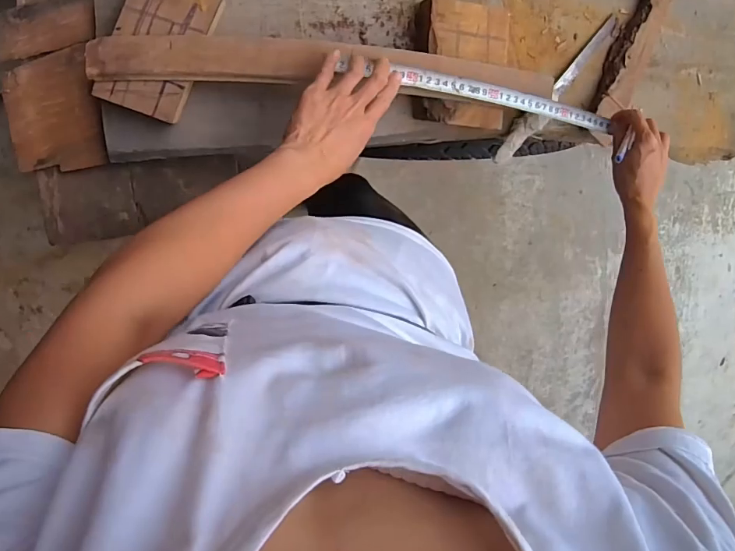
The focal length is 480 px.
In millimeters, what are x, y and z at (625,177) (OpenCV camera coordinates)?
(293, -102, 475)

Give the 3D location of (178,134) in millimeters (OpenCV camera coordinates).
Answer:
(-228, -172, 534)

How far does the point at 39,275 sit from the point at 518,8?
1509 millimetres

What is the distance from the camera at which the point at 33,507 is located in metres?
0.129

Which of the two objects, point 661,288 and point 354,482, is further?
point 661,288

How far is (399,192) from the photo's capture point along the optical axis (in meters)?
1.231

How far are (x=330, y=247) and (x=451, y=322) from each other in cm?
11.8

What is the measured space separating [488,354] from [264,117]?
1.121 meters

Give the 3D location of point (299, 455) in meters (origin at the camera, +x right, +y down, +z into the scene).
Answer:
(-0.024, 0.069, 0.173)

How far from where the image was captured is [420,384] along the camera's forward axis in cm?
19.6

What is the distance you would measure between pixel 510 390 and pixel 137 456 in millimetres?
154

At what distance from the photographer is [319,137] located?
1.378 feet

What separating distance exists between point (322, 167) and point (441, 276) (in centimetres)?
14.5

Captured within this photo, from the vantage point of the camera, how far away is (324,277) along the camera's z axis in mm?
360

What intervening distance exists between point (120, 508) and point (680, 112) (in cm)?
88.0

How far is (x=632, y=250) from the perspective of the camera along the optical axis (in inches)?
17.38

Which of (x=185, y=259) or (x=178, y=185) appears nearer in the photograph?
(x=185, y=259)

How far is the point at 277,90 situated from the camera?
1.840 feet

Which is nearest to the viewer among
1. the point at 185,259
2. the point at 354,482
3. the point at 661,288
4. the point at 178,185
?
the point at 354,482

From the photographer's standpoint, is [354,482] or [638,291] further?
[638,291]

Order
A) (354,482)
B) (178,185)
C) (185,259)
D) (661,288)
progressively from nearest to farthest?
(354,482)
(185,259)
(661,288)
(178,185)

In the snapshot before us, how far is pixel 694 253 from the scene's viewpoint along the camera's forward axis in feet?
4.802

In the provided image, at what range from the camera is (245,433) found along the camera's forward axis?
174 mm
